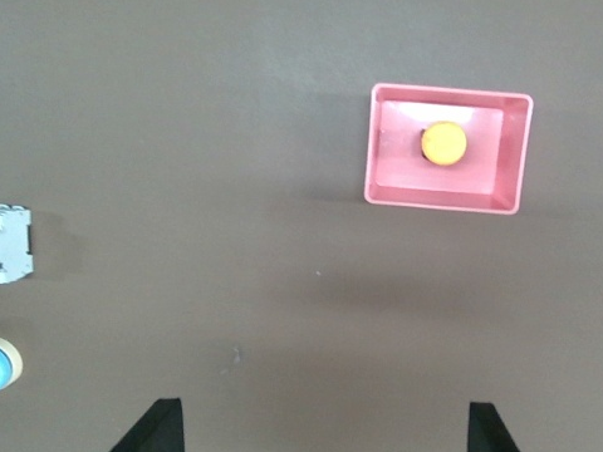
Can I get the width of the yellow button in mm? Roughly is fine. Just about 40 millimeters.
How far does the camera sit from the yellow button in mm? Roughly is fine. Somewhere near 428 millimeters.
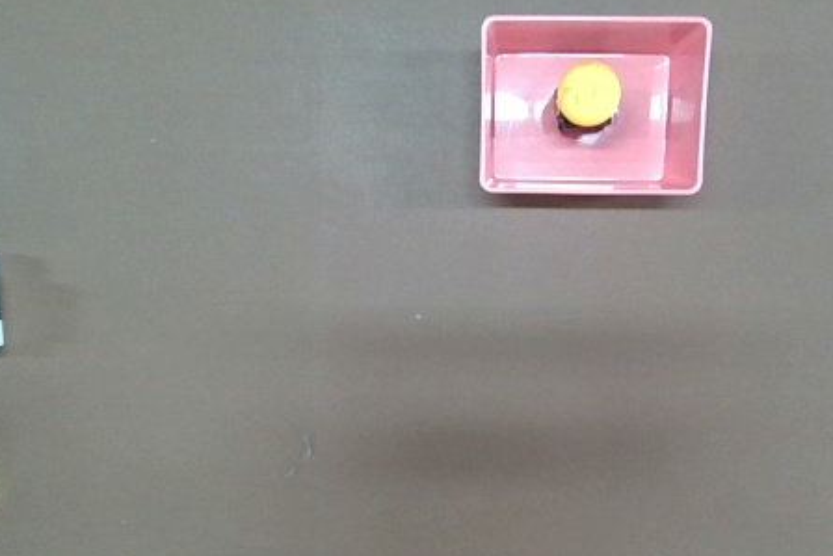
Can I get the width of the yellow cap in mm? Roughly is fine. Just about 39 millimeters.
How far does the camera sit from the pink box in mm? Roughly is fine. Somewhere near 530 millimeters.
